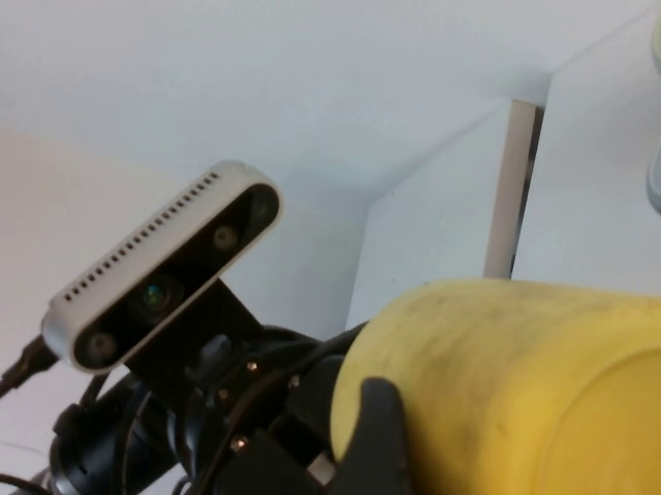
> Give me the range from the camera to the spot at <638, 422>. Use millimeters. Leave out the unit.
88
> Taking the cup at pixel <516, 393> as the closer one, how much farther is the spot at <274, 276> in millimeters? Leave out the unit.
1336
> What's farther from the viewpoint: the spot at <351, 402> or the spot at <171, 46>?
spot at <171, 46>
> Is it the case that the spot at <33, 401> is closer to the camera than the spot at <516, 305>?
no
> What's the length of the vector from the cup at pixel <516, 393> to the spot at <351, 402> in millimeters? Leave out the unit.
48
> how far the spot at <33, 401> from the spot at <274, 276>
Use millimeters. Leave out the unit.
550
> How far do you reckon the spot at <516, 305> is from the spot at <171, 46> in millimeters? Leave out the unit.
872
